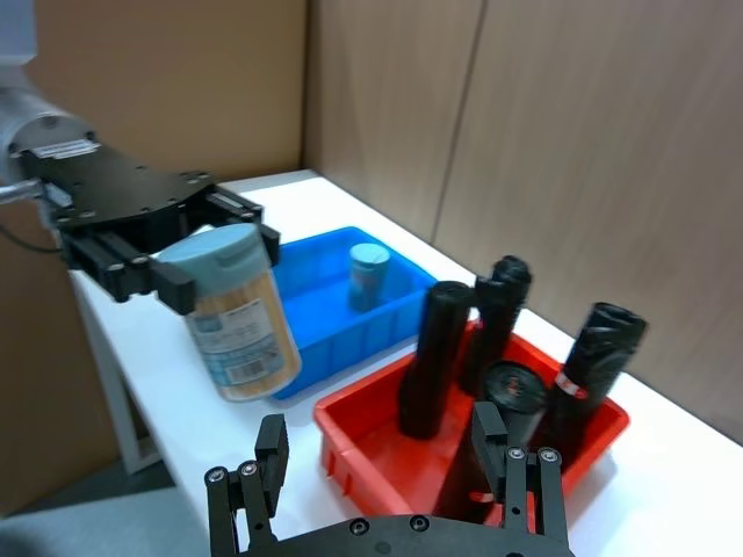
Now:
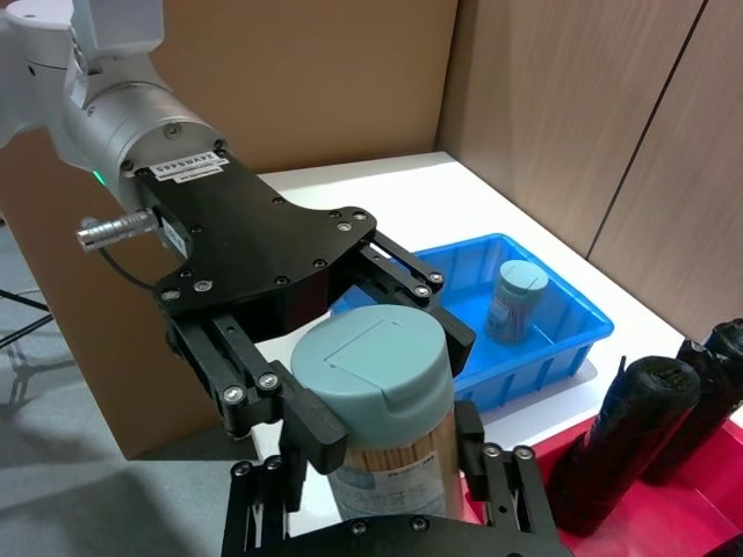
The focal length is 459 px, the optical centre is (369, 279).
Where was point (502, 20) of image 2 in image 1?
[341, 54]
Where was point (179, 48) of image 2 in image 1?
[36, 76]
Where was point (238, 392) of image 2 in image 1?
[119, 265]
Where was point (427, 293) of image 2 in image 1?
[250, 215]
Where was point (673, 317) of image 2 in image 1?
hidden
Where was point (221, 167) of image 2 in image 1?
[94, 149]
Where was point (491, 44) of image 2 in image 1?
[336, 74]
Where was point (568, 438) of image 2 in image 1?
[404, 362]
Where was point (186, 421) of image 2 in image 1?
[72, 463]
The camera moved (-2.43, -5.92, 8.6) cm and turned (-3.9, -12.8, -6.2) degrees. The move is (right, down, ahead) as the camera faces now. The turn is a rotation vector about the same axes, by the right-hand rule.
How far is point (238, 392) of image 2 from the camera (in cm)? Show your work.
In image 1: (119, 265)
Lens distortion: small
Without the rotation = (119, 265) rotated by (3.9, 12.8, 6.2) degrees = (242, 217)
Disparity in y = 217 − 392 = -175 px
Pixels from centre = 217 − 279 = -62 px
Depth = (focal length × move down − pixels from centre × move ahead) ÷ disparity = (459 × (-5.92) − (-62) × 8.6) ÷ (-175) = (-2717.28 − (-533.2)) ÷ (-175) = -2184.08 ÷ (-175) = 12.5 cm
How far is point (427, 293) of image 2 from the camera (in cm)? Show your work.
In image 1: (250, 215)
Lens distortion: small
Without the rotation = (250, 215) rotated by (3.9, 12.8, 6.2) degrees = (363, 178)
Disparity in y = 178 − 293 = -115 px
Pixels from centre = 178 − 279 = -101 px
Depth = (focal length × move down − pixels from centre × move ahead) ÷ disparity = (459 × (-5.92) − (-101) × 8.6) ÷ (-115) = (-2717.28 − (-868.6)) ÷ (-115) = -1848.68 ÷ (-115) = 16.1 cm
